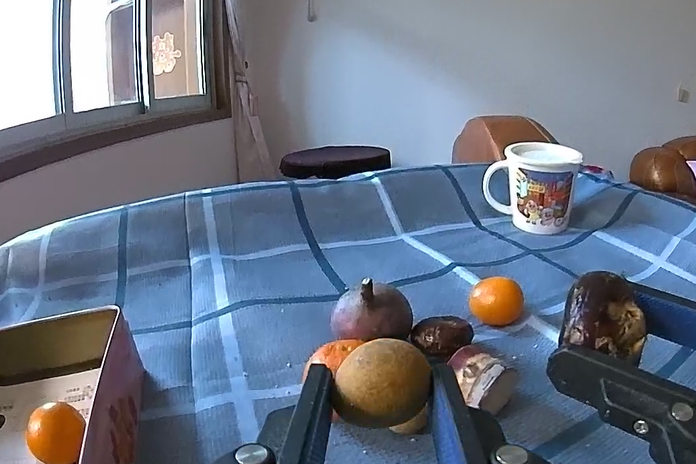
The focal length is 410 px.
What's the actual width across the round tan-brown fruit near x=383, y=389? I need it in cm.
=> 2.7
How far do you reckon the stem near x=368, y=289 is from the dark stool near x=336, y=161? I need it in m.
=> 1.992
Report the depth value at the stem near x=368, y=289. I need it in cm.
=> 23.8
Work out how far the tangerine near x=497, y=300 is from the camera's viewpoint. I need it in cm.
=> 28.6
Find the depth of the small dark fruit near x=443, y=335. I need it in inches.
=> 9.7
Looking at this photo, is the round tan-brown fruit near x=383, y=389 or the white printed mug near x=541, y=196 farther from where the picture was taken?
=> white printed mug
